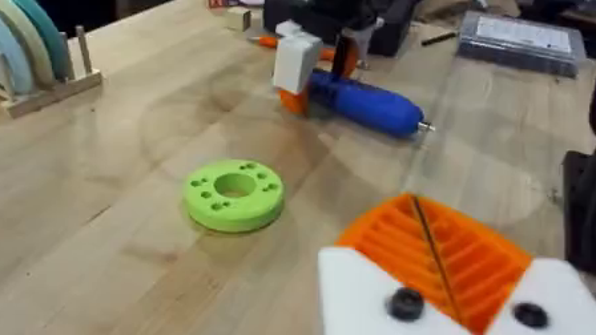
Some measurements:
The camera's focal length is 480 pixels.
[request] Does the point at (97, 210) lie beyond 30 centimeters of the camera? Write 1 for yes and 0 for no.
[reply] 1
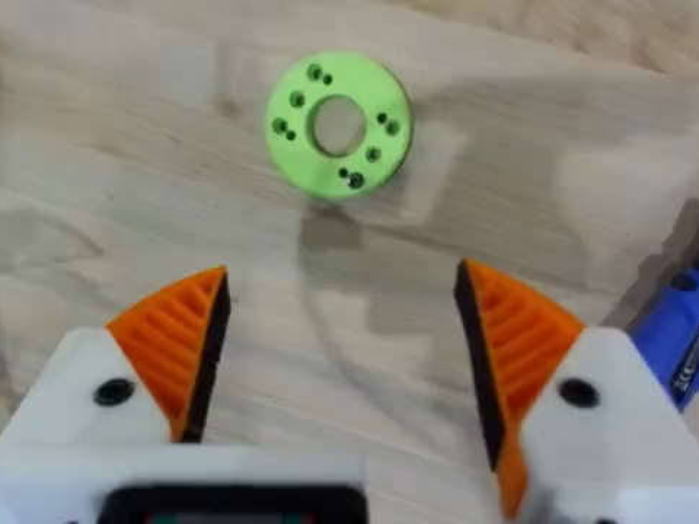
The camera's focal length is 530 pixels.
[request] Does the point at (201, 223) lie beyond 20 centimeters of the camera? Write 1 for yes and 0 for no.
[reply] 1
